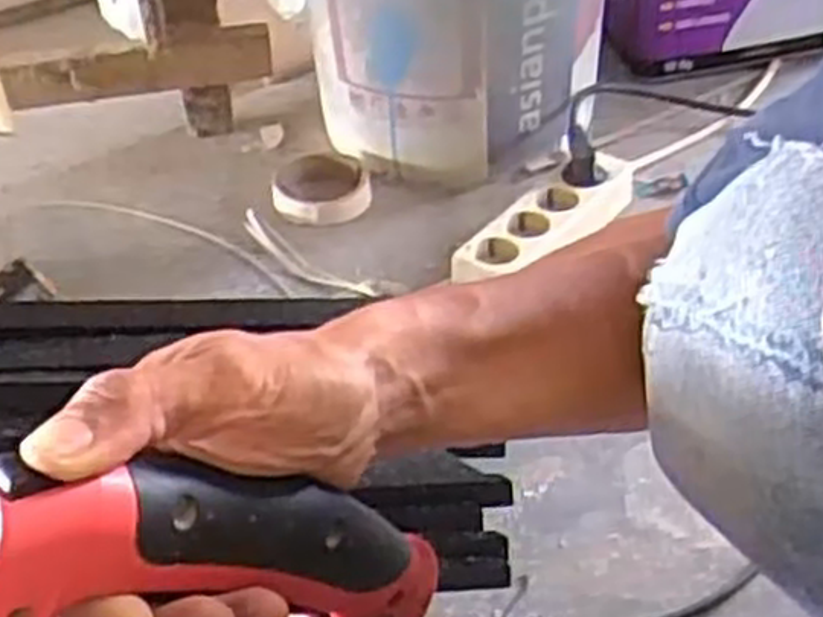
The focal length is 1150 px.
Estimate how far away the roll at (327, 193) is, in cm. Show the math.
Edge pixels: (271, 189), (372, 189)
Real span ≈ 9.5 cm
Span in pixels = 372 - 271 = 101 px
Depth = focal length * real span / span in pixels = 1150 * 9.5 / 101 = 108.2 cm
